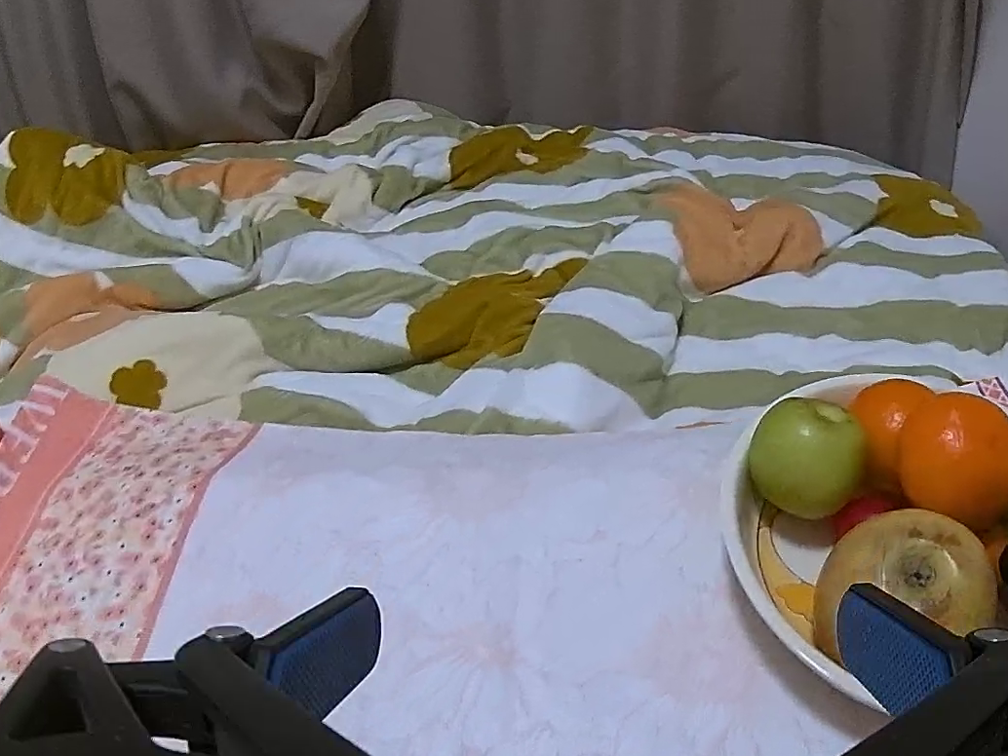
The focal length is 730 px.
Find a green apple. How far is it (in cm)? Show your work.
Location: (810, 446)
Endpoints: (789, 512), (826, 401)
Size in the image = √((826 − 789)² + (512 − 401)²) = 117 px
Physical size ≈ 5.1 cm
Depth = focal length × physical size ÷ size in the image = 730 × 5.1 ÷ 117 = 31.8 cm
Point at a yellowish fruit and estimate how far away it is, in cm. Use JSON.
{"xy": [918, 556], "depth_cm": 23.4}
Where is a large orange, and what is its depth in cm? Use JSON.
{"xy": [961, 455], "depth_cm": 26.1}
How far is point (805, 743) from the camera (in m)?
0.249
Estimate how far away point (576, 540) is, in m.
0.321
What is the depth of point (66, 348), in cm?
66.4
